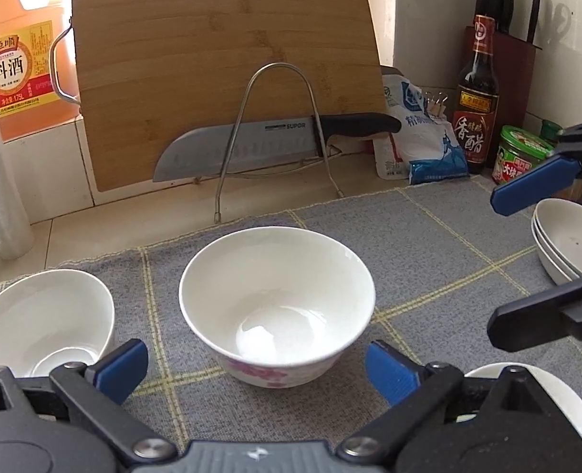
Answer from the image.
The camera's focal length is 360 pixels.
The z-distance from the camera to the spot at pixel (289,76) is 14.0 inches.
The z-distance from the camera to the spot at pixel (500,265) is 12.1 inches.
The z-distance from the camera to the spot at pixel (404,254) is 12.5 inches.
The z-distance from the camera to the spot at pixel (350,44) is 15.3 inches.
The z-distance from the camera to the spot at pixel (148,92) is 11.4 inches.
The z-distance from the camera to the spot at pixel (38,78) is 11.0 inches.
